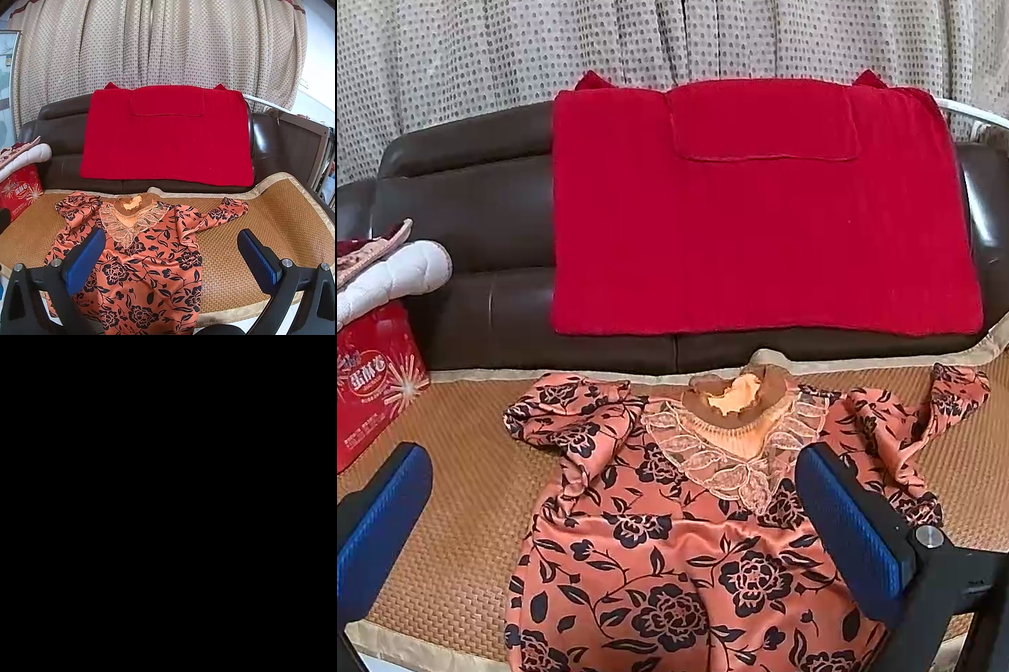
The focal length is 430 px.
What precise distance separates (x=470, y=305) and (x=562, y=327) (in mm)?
189

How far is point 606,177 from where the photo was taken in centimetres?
76.8

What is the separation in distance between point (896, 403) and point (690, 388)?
1.044ft

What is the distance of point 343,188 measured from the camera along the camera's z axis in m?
0.884

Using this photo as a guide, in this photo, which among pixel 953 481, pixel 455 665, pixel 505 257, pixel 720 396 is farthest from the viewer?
pixel 505 257

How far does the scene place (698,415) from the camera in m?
0.602

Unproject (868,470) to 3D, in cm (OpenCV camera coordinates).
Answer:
(25.2, 16.8, 48.1)

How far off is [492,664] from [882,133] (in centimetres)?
109.3

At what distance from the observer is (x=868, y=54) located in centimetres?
92.4

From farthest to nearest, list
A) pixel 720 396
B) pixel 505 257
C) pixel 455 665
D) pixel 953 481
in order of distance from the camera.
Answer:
1. pixel 505 257
2. pixel 720 396
3. pixel 953 481
4. pixel 455 665

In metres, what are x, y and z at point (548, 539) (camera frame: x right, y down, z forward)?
(-0.128, 0.224, 0.413)

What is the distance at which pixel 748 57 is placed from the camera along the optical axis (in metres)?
0.928

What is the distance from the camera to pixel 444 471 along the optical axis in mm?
506

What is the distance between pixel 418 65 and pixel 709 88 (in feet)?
2.590

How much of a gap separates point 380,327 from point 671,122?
66.6 centimetres

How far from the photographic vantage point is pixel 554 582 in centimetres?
37.4

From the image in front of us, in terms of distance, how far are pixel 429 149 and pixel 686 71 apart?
659 mm

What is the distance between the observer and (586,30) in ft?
2.821

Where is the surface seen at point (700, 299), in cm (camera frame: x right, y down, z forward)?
(5.0, -6.4, 76.5)

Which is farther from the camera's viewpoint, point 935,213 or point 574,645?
point 935,213

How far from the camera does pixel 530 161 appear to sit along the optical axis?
2.578 ft

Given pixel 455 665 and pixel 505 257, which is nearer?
pixel 455 665

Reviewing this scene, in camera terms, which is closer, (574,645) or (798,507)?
(574,645)
